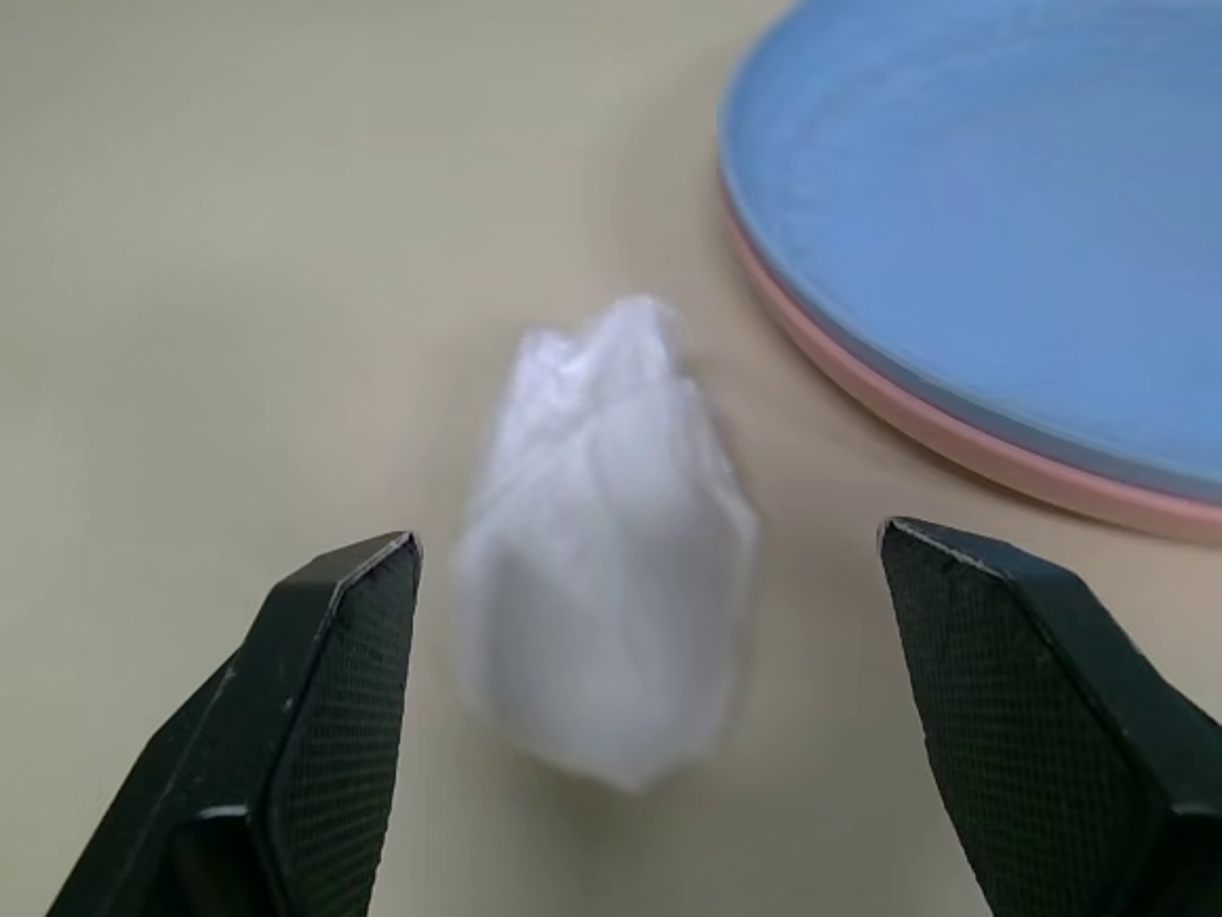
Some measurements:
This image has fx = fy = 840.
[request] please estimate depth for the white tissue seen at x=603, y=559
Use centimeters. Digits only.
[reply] 13.5
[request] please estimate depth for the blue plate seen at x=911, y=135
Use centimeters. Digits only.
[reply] 21.0
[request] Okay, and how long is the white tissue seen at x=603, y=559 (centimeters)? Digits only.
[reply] 8.2
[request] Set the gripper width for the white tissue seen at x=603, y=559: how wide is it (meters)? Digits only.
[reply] 0.047
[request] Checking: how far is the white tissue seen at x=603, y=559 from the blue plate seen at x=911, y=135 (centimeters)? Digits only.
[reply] 15.0
